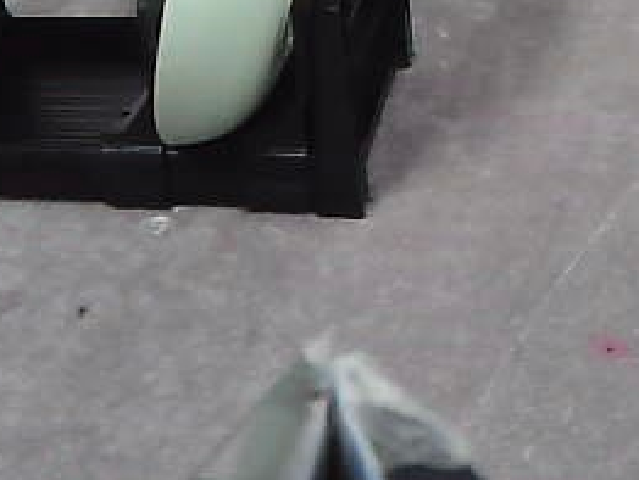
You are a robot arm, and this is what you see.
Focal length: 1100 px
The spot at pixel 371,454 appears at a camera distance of 10.3 cm.
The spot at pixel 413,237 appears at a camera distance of 35.8 cm.
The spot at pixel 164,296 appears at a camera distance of 34.8 cm.
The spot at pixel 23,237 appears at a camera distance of 38.3 cm.
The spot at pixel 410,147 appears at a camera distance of 40.0 cm.
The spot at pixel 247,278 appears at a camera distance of 35.0 cm.
